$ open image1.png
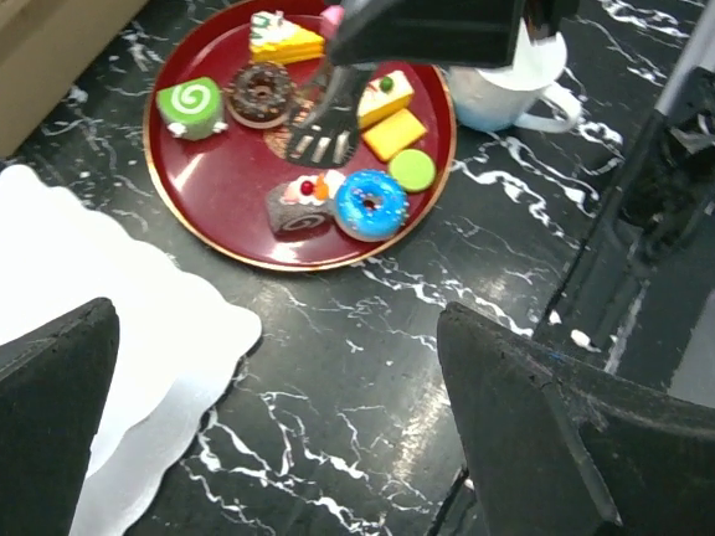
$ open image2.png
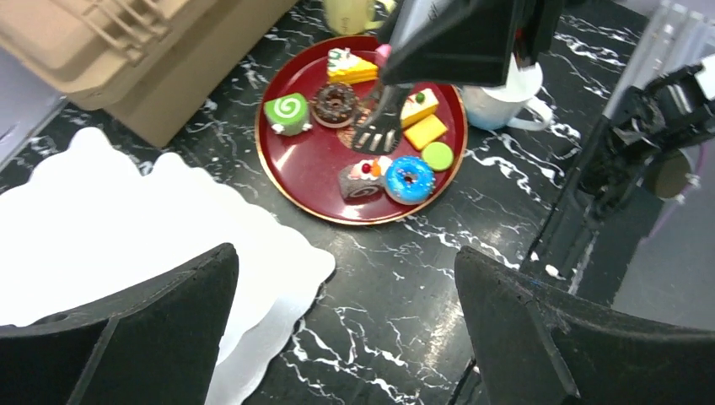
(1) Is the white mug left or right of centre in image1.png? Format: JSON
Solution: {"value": "right"}
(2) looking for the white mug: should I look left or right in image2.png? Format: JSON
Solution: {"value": "right"}
